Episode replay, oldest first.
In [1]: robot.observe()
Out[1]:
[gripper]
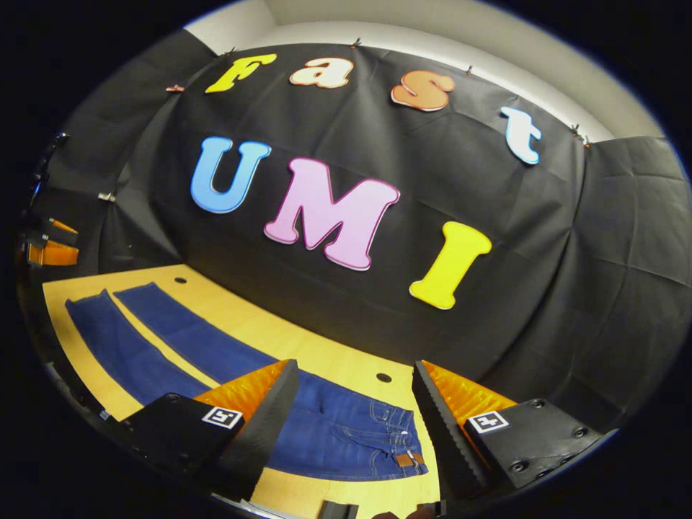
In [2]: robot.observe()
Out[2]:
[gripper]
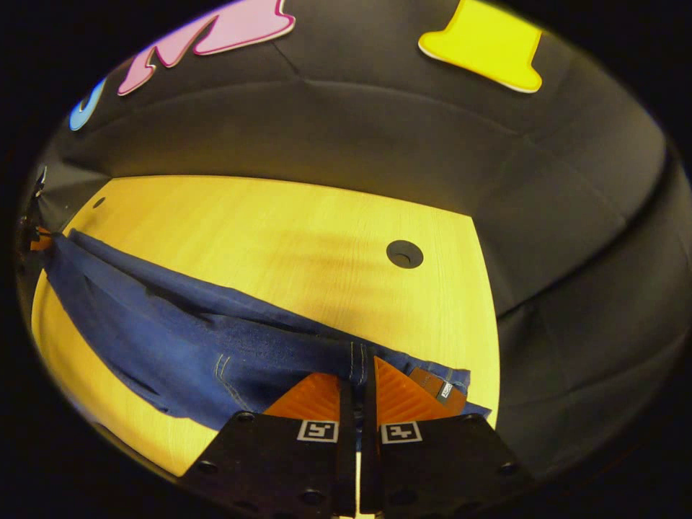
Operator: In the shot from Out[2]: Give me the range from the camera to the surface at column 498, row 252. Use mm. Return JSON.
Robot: {"value_mm": 413}
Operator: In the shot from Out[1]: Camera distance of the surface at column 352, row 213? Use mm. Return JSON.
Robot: {"value_mm": 690}
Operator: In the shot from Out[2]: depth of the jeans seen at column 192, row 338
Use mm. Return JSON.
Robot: {"value_mm": 143}
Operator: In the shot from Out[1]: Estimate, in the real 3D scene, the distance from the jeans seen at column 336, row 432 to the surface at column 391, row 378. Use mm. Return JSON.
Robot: {"value_mm": 336}
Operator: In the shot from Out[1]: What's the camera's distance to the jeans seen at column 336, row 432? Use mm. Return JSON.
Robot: {"value_mm": 372}
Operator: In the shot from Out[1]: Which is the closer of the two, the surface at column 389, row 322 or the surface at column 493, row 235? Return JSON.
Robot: {"value": "surface at column 493, row 235"}
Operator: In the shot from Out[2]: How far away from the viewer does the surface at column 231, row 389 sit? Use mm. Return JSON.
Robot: {"value_mm": 136}
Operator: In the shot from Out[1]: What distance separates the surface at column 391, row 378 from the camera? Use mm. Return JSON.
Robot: {"value_mm": 659}
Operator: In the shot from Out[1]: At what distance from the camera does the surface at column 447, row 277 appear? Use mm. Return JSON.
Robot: {"value_mm": 682}
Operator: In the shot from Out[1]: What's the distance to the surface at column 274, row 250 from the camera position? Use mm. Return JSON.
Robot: {"value_mm": 755}
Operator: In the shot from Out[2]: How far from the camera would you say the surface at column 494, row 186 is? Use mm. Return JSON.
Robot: {"value_mm": 305}
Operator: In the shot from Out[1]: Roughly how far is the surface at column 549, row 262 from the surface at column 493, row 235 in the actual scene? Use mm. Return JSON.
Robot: {"value_mm": 277}
